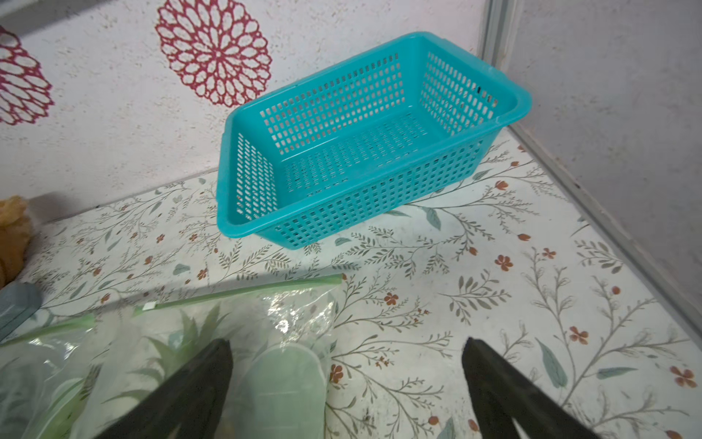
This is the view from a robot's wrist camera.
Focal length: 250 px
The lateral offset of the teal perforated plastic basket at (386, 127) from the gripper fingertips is 0.07 metres to the right.
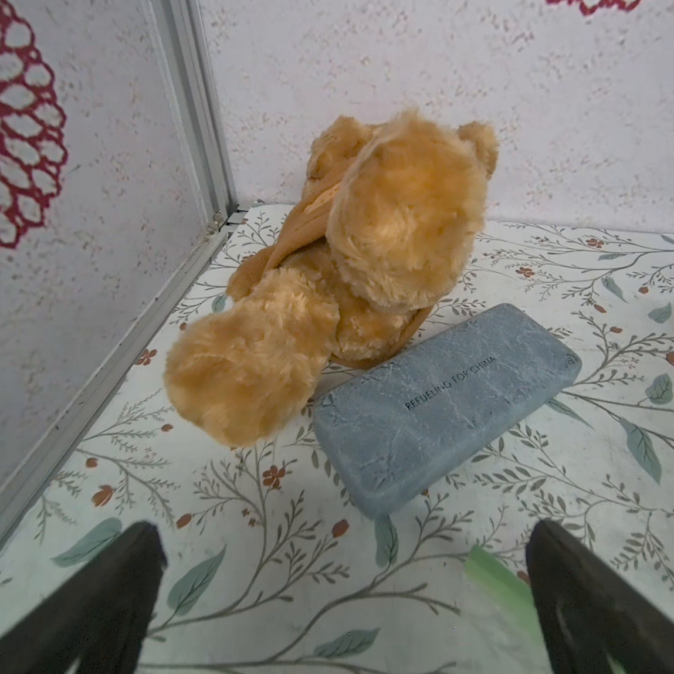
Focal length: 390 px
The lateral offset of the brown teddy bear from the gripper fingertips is 0.01 metres to the left.
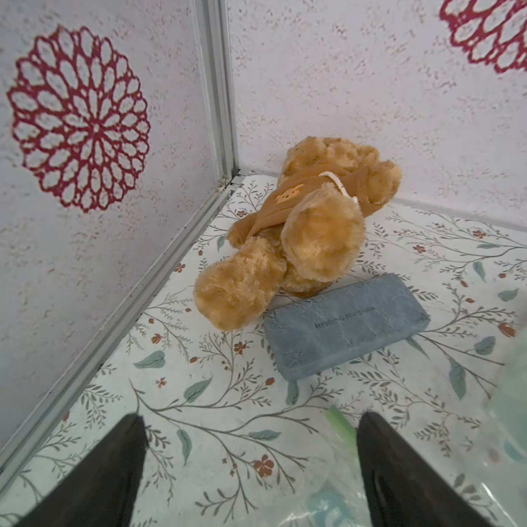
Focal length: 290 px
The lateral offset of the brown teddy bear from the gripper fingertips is 0.03 metres to the right.
